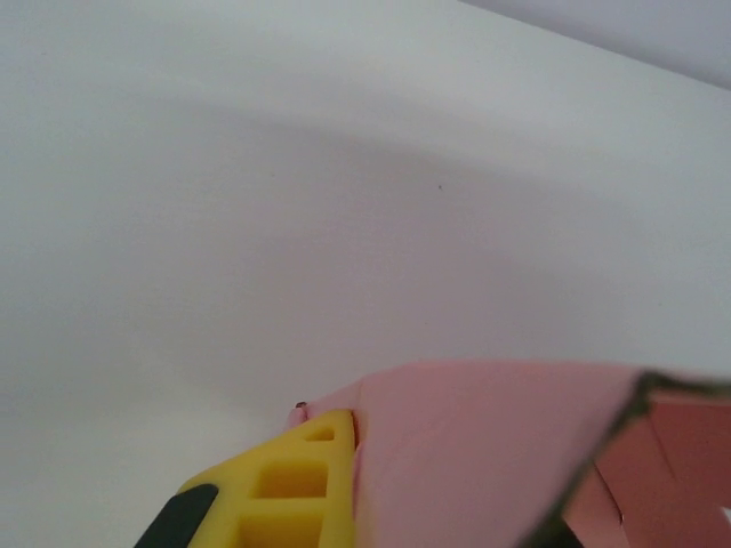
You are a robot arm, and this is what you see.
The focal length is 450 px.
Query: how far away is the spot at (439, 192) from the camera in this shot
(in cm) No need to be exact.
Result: 26 centimeters.
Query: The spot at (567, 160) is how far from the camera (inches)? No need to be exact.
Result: 12 inches.
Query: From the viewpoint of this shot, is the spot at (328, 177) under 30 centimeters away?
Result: Yes.
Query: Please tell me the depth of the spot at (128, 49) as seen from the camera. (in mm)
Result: 218 millimeters.
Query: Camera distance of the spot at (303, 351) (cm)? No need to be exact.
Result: 20 centimeters.
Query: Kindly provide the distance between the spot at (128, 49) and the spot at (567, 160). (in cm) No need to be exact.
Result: 28 centimeters.
